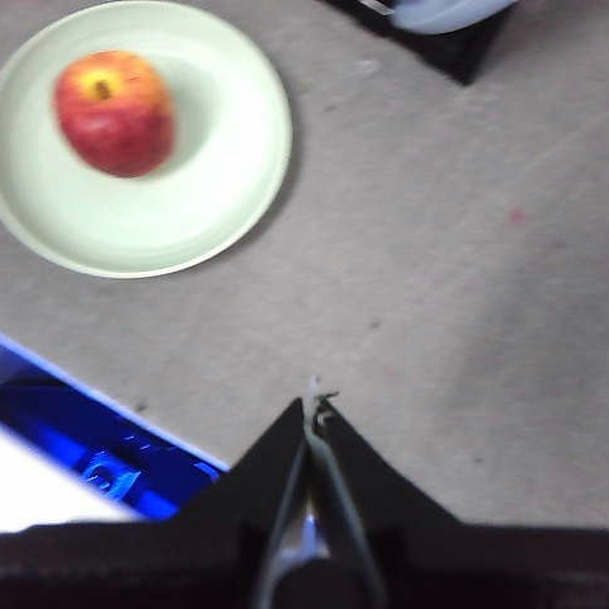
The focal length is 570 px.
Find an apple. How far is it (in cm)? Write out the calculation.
Position in the image: (112, 98)
Endpoints: (61, 128), (171, 100)
Size in pixels = sqrt((171 - 61)**2 + (128 - 100)**2) = 114 px
Real size ~ 6.6 cm
Distance from the camera = focal length * real size / size in pixels = 570 * 6.6 / 114 = 33.0 cm
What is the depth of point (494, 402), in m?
0.387
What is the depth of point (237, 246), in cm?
39.5
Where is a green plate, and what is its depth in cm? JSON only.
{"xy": [97, 222], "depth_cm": 38.3}
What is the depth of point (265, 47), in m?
0.429
